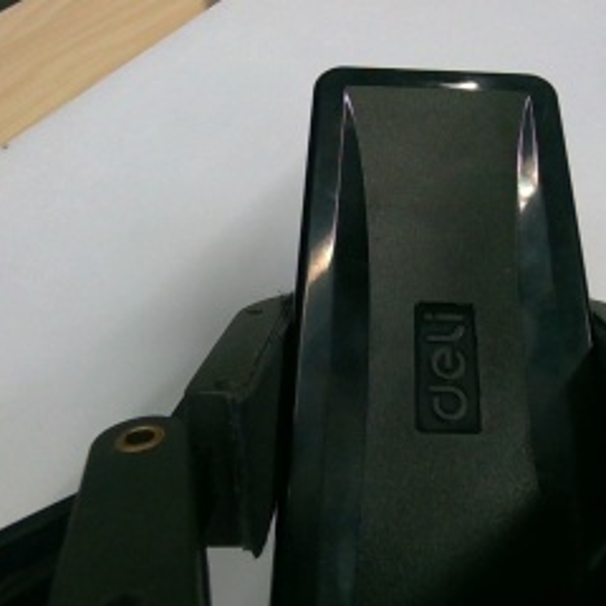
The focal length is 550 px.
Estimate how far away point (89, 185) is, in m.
0.192
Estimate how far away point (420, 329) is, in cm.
8.1
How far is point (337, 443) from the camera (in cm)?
7.4
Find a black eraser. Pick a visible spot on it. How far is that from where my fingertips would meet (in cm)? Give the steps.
Where the fingertips would meet: at (430, 339), depth ≈ 11.4 cm
Black eraser: at (443, 342), depth ≈ 8.1 cm
Ahead = object depth − fingertip depth = 8.1 − 11.4 = -3.3 cm
Right of the fingertips ≈ -0.1 cm
Down from the fingertips ≈ -0.2 cm
Total distance = √(ahead² + right² + down²) = √((-3.3)² + (-0.1)² + (-0.2)²) = 3.3 cm
